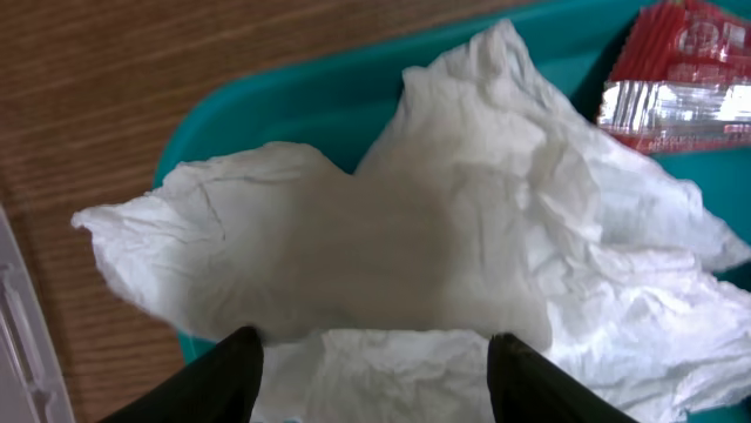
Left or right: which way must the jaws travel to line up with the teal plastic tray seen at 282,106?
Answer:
left
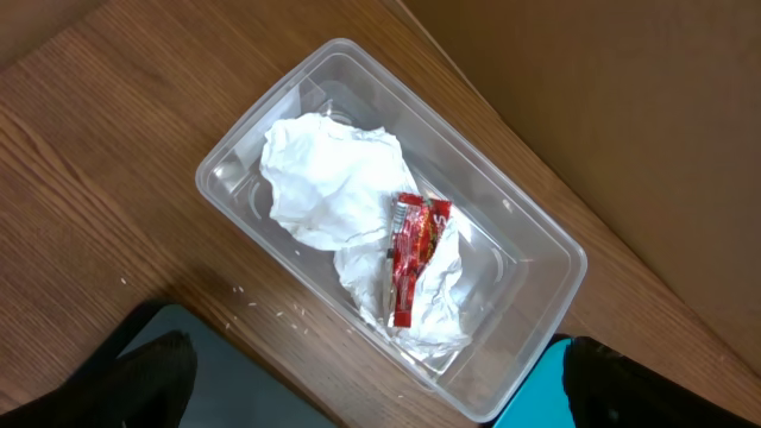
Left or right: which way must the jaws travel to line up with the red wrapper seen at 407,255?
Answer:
right
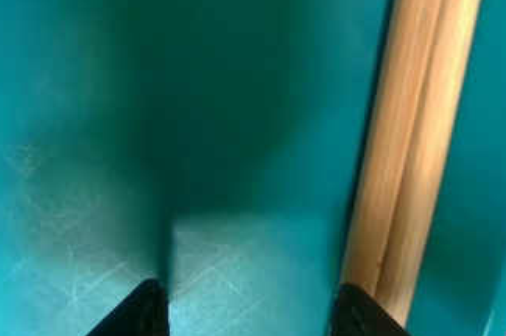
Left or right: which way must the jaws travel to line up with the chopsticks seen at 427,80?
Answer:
right
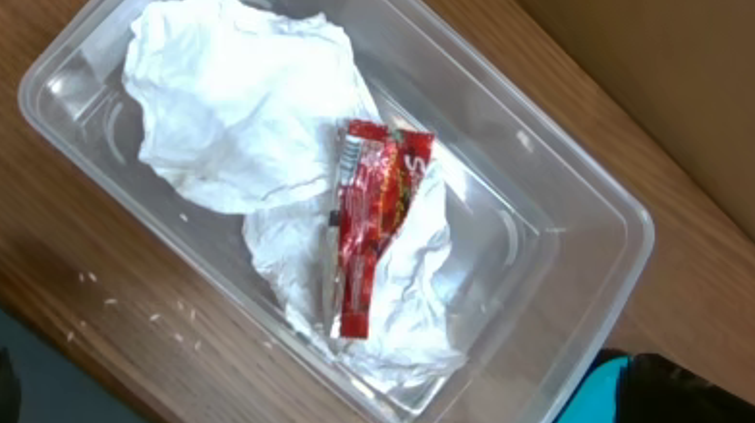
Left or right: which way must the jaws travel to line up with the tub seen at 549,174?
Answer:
right
